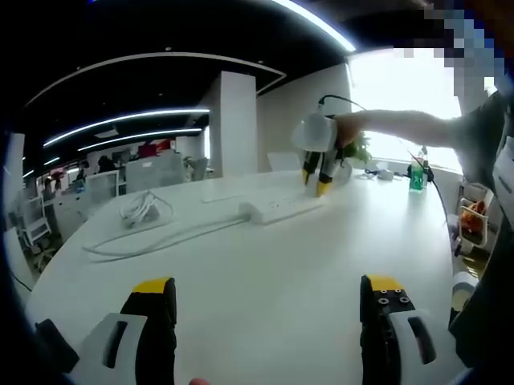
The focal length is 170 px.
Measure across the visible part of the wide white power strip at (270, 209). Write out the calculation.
Actual span ≈ 16.8 cm
Opposite edges: (239, 211), (319, 207)
Span in the image = √((319 - 239)² + (211 - 207)²) = 80 px
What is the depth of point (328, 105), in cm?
213.8
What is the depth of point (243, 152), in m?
2.740
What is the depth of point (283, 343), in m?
0.085
